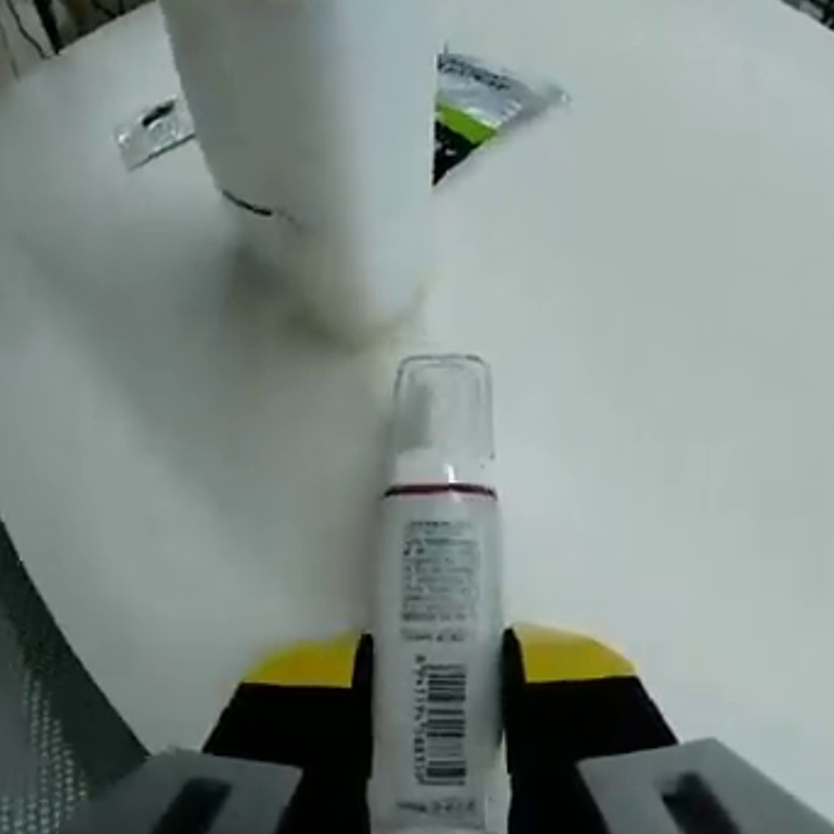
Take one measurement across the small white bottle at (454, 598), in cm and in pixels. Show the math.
Real size ≈ 2.8 cm
Endpoints: (374, 598), (501, 598)
Size in pixels = 501 - 374 = 127 px
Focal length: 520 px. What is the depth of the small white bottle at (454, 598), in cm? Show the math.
Depth = focal length · real size / size in pixels = 520 · 2.8 / 127 = 11.5 cm
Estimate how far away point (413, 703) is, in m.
0.092
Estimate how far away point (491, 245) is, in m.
0.197
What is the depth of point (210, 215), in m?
0.202
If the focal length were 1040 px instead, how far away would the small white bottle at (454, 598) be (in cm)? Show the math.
Depth = focal length · real size / size in pixels = 1040 · 2.8 / 127 = 22.9 cm
